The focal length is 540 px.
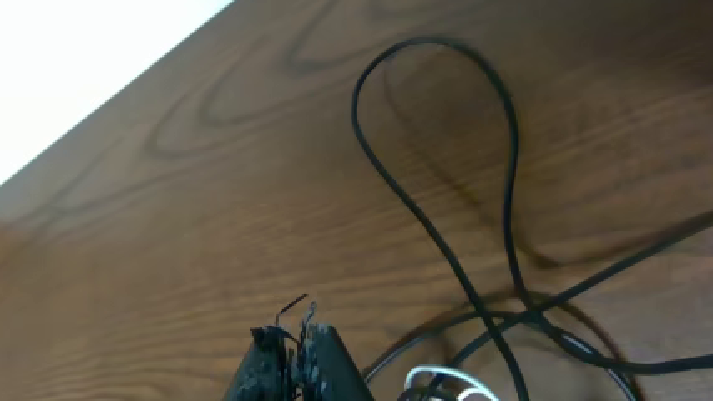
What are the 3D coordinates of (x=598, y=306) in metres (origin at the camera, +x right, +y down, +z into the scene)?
(0.128, 0.056, 0.309)

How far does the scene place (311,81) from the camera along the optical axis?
448 mm

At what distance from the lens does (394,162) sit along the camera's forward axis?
15.44 inches

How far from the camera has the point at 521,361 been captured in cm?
32.5

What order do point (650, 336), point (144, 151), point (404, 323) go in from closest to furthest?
1. point (650, 336)
2. point (404, 323)
3. point (144, 151)

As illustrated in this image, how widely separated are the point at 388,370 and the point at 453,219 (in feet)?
0.356

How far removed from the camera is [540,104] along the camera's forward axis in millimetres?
344

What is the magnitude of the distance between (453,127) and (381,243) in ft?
0.304

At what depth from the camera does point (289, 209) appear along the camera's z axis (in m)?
0.438

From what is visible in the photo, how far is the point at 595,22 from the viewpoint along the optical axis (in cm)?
33.3

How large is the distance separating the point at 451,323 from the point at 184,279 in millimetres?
263

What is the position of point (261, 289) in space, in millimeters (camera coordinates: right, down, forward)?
(-79, 73, 441)

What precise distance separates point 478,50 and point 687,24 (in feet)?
0.373

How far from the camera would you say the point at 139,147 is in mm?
572

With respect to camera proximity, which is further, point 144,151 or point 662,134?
point 144,151

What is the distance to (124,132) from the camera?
595mm

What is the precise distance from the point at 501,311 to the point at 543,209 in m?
0.065

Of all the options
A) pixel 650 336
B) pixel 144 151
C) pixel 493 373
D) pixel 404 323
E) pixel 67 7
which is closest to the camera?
pixel 650 336

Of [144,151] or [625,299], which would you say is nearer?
[625,299]

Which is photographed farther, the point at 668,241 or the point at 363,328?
the point at 363,328

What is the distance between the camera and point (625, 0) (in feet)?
1.070

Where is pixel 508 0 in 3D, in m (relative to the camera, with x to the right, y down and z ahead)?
(0.098, -0.131, 0.365)

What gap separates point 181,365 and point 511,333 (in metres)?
0.296
